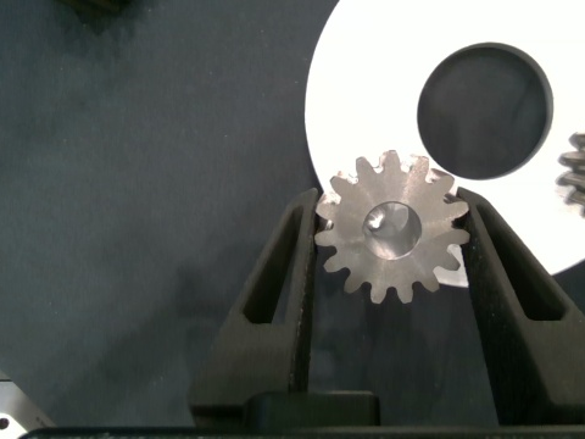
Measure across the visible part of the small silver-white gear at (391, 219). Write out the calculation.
Actual span ≈ 3.6 cm
Opposite edges: (388, 151), (394, 287)
Span in the image = sqrt((394 - 388)^2 + (287 - 151)^2) = 136 px
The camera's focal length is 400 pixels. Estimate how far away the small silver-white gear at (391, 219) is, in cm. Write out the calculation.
Distance from the camera = focal length * actual span / span in the image = 400 * 3.6 / 136 = 10.6 cm
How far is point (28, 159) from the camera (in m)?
0.188
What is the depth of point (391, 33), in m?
0.149
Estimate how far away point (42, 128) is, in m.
0.184
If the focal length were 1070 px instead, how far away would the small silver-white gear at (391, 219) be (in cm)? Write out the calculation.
Distance from the camera = focal length * actual span / span in the image = 1070 * 3.6 / 136 = 28.3 cm
